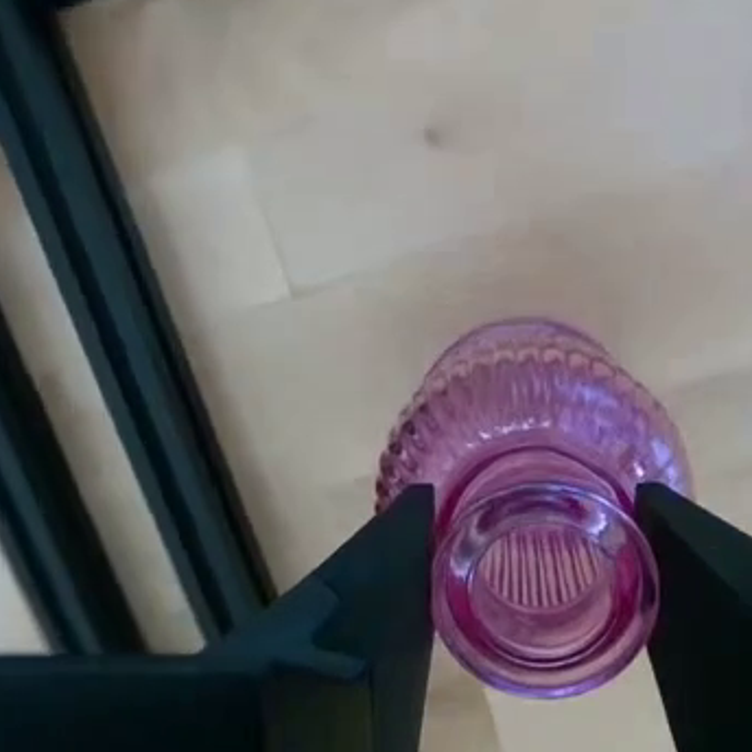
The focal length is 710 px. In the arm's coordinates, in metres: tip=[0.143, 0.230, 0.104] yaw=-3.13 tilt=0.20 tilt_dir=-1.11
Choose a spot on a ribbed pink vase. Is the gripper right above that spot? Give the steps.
Ribbed pink vase: pixel (534, 433)
Going straight down, the gripper lands at: (530, 512)
Offset right in the picture ≈ 0.000 m
Offset up in the picture ≈ 0.013 m
Picture right, in the arm's axes = (cos(yaw), sin(yaw)) = (cos(-3.13), sin(-3.13)) = (-1.000, -0.012)
Picture up, in the arm's axes = (-sin(yaw), cos(yaw)) = (0.012, -1.000)
Move = offset right * picture right + offset up * picture up = 0.000 * (-1.000, -0.012) + 0.013 * (0.012, -1.000) = (0.000, -0.013) m
Target = tip + move = (0.143, 0.230) + (0.000, -0.013) = (0.143, 0.217) m
Length of the move = sqrt(0.000^2 + (-0.013)^2) = 0.013 m
Lined up (within 0.02 m)? 0.013 < 0.02, so yes
